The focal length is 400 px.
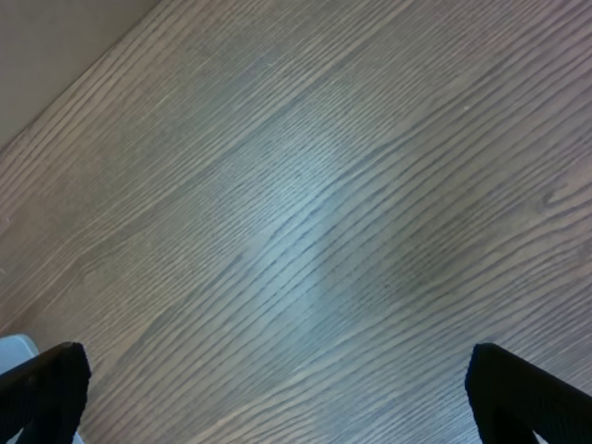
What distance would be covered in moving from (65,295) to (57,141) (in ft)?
0.547

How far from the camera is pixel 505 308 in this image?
35.3 centimetres

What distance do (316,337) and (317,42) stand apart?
27.5 cm

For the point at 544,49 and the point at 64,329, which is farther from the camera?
the point at 64,329

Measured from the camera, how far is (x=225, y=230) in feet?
1.275

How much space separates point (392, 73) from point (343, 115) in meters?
0.056

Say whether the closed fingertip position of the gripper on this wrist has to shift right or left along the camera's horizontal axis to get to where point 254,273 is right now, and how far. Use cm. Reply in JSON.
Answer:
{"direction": "left", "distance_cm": 3.4}

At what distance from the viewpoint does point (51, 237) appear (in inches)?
16.41

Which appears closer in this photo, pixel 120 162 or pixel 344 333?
pixel 344 333

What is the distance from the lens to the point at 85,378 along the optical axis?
0.093 meters

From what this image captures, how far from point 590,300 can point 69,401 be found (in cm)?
39.1

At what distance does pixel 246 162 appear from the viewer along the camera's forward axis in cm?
38.5

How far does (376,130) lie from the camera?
1.204ft

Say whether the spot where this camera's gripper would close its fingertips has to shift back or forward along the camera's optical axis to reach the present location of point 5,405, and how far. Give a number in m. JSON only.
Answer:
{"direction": "back", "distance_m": 0.029}

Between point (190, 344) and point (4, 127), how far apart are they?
30.0 centimetres

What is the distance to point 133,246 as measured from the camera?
0.403m

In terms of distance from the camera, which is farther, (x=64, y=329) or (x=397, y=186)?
(x=64, y=329)

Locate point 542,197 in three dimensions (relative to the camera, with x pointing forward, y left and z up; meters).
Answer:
(0.348, -0.207, 0.020)

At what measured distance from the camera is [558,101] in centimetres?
34.5

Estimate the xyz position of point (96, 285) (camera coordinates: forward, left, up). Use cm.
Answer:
(41.0, 21.1, -6.7)

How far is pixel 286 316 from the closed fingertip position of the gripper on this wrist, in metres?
0.291

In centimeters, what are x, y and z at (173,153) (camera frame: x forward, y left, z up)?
(39.6, 12.4, 6.9)

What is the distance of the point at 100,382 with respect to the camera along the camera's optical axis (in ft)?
1.346

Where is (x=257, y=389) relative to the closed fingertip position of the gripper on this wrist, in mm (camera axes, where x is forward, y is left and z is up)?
(291, 32, -127)

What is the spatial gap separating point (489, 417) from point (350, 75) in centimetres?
33.2
